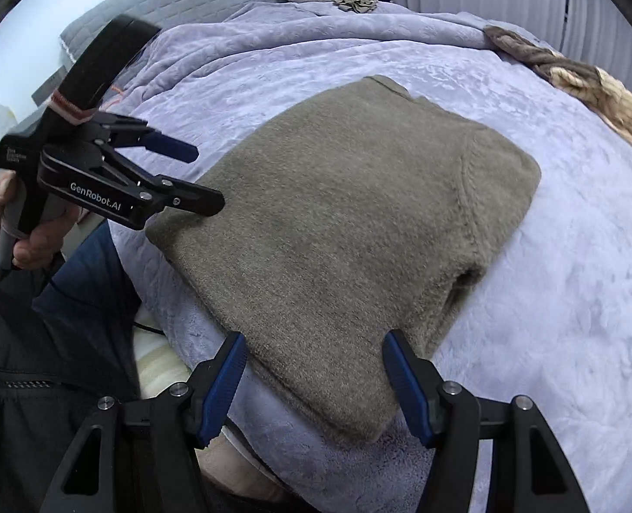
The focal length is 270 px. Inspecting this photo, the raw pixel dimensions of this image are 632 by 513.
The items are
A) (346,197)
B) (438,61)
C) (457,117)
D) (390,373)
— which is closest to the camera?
(390,373)

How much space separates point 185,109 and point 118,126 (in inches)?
10.57

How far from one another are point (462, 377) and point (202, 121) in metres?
0.403

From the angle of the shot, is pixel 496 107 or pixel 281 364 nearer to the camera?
pixel 281 364

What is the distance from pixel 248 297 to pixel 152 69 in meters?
0.768

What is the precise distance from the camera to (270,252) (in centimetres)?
14.5

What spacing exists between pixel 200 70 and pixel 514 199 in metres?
0.673

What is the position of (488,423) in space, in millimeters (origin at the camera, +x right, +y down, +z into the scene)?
(54, 51, 58)

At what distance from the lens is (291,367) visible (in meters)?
0.113

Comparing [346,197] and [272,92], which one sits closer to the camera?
[346,197]

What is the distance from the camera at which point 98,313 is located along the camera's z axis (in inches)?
8.61

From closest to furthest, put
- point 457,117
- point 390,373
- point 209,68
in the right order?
point 390,373, point 457,117, point 209,68

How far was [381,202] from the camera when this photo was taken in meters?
0.143

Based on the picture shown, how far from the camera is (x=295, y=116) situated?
0.201 meters

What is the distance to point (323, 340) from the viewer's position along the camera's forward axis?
0.117m

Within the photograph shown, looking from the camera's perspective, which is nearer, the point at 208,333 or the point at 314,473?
the point at 314,473

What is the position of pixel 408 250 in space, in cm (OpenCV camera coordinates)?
(4.5, -0.3, 12.6)

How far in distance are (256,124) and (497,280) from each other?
0.936 feet

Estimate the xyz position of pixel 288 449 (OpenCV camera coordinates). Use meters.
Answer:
(-0.015, 0.106, 0.118)

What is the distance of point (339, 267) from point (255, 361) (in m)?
0.062

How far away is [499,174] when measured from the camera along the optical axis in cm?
14.3

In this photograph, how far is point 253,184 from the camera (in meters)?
0.171

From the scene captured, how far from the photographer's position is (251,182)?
17.2 centimetres
